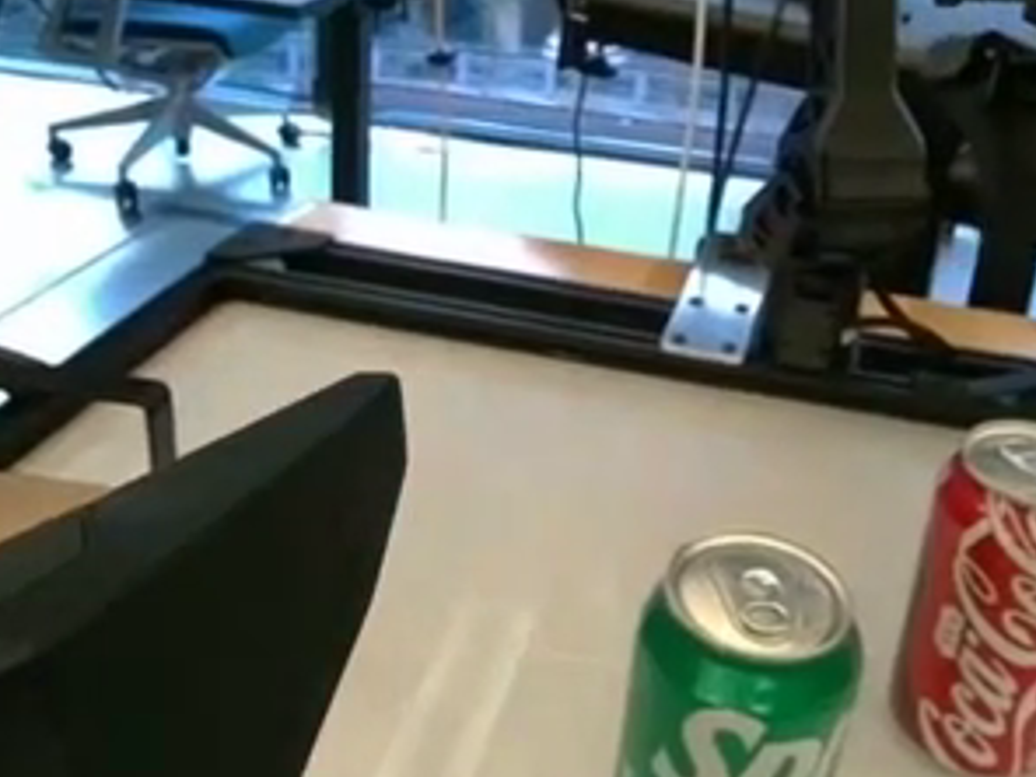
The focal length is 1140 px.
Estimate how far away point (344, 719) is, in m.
0.412
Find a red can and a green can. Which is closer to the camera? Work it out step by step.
Red can: pixel (1023, 533), depth ≈ 37.3 cm
Green can: pixel (750, 645), depth ≈ 29.8 cm
Compare the depths: 29.8 < 37.3
Closer: green can
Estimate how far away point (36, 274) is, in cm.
252.3
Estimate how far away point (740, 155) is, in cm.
101.3
